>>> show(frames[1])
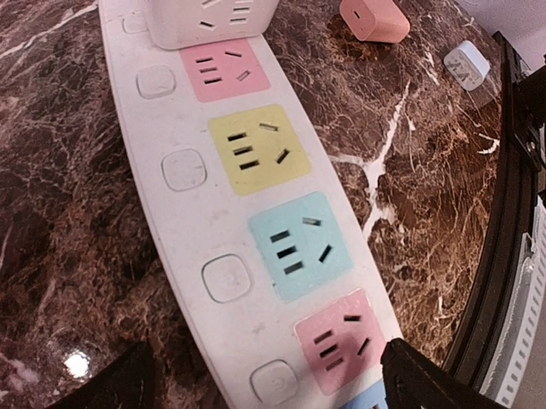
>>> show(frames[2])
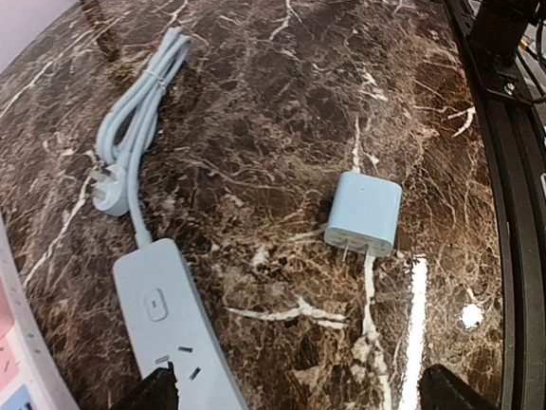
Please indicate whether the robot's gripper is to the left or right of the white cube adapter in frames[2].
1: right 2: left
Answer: 2: left
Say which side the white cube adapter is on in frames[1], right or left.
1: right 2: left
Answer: 2: left
